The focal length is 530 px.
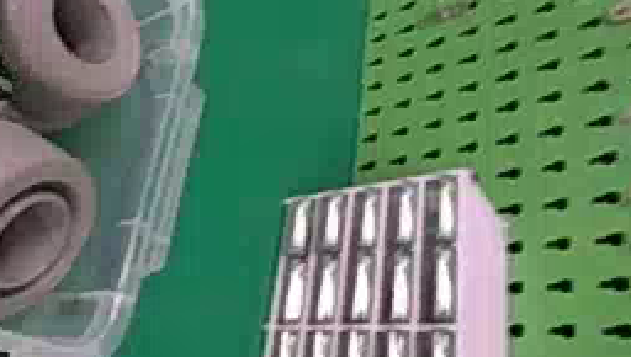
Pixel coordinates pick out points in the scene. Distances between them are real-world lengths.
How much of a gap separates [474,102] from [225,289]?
44.7cm

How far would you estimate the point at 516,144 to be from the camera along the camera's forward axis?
720mm

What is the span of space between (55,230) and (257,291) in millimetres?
342

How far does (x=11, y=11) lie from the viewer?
0.952 ft

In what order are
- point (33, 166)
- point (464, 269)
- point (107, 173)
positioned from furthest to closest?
point (464, 269), point (107, 173), point (33, 166)

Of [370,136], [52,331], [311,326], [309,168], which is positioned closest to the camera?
[52,331]

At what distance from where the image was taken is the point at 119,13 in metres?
0.357

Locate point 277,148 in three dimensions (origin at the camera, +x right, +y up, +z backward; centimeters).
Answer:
(-5.0, 3.6, -67.8)

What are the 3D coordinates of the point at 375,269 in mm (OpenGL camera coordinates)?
(60, -95, -557)

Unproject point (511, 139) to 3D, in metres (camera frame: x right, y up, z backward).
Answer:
(0.248, 0.048, -0.733)

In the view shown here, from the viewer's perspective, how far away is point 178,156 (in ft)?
1.115

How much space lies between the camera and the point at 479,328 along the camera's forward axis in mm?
532

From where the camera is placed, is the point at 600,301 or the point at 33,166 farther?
the point at 600,301

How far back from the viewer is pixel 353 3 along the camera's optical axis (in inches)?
37.09

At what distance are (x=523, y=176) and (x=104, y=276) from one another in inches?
21.69

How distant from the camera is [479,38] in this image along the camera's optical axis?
0.833 meters

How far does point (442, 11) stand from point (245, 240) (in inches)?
20.69

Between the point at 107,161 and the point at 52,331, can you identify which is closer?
the point at 52,331

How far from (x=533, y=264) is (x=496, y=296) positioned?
0.073m

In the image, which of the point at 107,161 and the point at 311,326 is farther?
the point at 311,326

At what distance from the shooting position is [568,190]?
0.658m

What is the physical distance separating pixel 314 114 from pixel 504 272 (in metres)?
0.325

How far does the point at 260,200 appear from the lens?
63.0 centimetres
